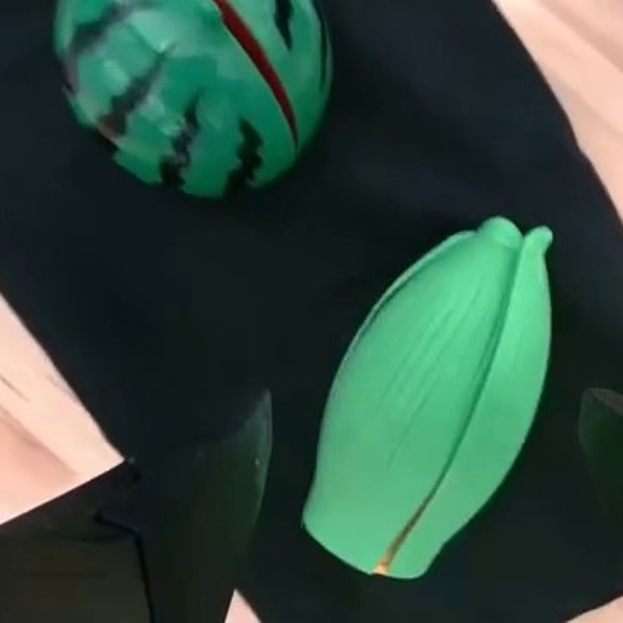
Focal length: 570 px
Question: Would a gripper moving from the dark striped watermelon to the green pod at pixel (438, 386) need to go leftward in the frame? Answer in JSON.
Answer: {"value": "no"}

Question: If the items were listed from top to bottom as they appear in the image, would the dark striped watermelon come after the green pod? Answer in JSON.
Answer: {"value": "no"}

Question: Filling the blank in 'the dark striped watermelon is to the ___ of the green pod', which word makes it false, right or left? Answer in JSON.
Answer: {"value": "right"}

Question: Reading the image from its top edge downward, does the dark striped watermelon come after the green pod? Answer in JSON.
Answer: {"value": "no"}

